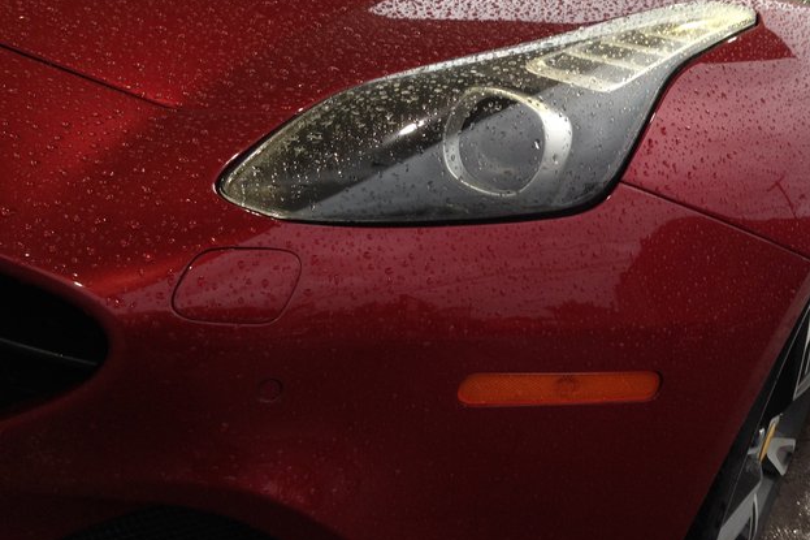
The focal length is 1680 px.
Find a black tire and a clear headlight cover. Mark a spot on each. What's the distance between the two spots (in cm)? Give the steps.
Black tire: pixel (746, 480), depth ≈ 203.9 cm
Clear headlight cover: pixel (480, 128), depth ≈ 160.5 cm
Gap across the image ≈ 50.0 cm
Depth gap = 203.9 - 160.5 = 43.4 cm
Total distance = sqrt(gap across the image^2 + depth gap^2) = sqrt(50.0^2 + 43.4^2) = 66.2 cm
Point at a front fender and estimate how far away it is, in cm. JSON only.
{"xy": [772, 132], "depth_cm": 176.7}
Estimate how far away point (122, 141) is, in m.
1.494
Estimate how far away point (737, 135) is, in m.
1.721
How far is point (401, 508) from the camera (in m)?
1.500
